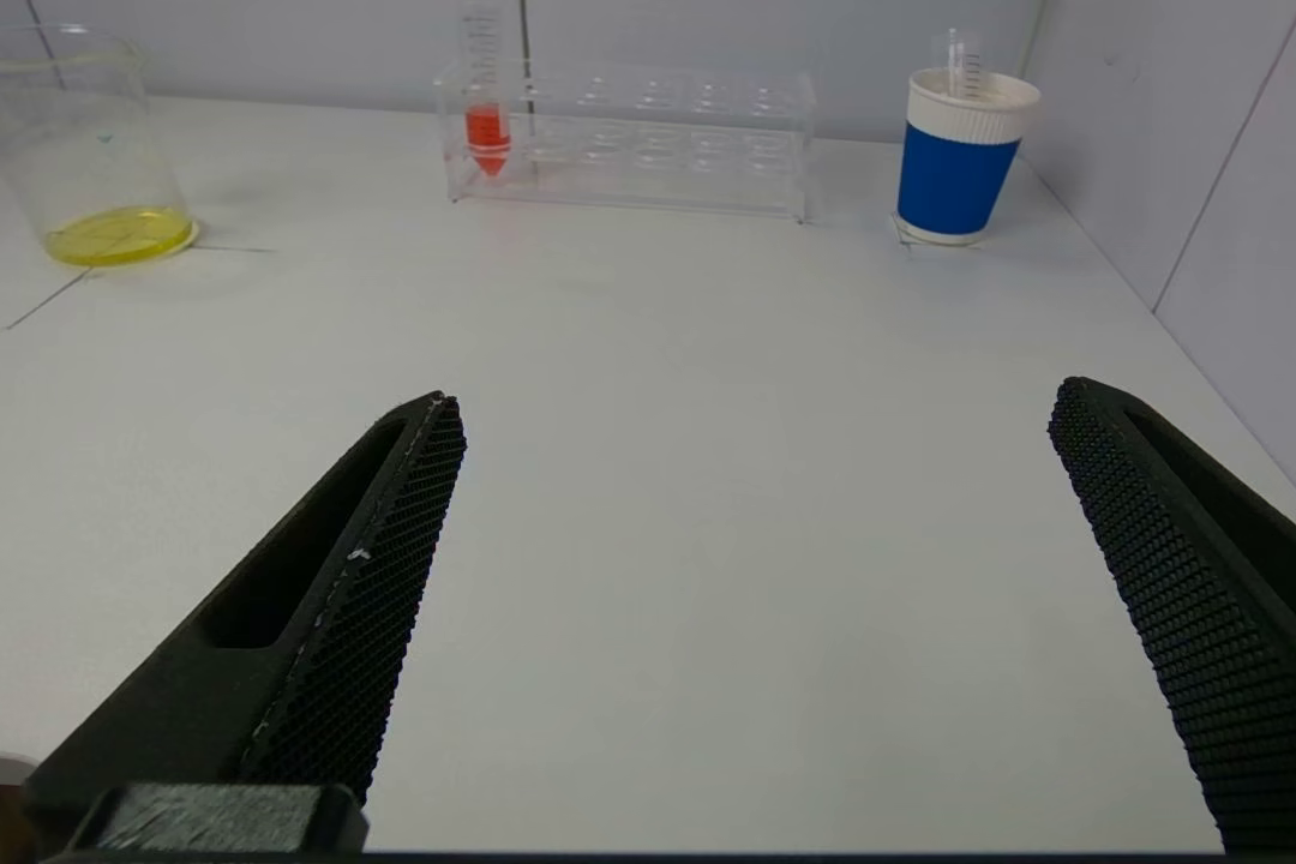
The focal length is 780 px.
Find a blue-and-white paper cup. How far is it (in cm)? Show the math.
Location: (965, 130)
Opposite edges: (959, 244), (973, 99)
Size in pixels = sqrt((973 - 959)**2 + (244 - 99)**2) = 146 px
Real size ~ 9.0 cm
Depth = focal length * real size / size in pixels = 780 * 9.0 / 146 = 48.1 cm
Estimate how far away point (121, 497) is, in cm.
29.2
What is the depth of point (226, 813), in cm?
6.1
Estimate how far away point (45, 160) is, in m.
0.388
